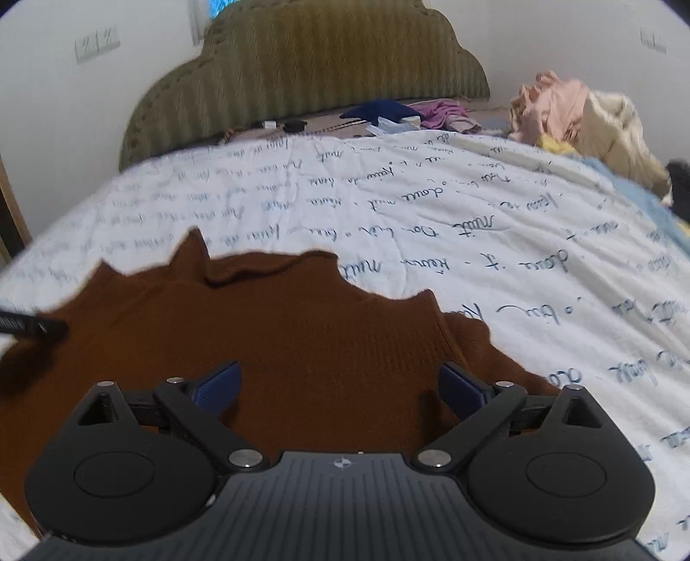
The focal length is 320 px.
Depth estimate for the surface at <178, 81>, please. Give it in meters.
0.838
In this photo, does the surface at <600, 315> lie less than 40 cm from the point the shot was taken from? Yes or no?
yes
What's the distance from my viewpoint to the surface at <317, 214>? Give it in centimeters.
34.9
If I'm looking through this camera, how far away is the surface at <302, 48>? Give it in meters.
1.006
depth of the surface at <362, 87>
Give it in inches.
48.8
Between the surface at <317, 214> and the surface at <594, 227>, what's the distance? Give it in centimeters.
31.2
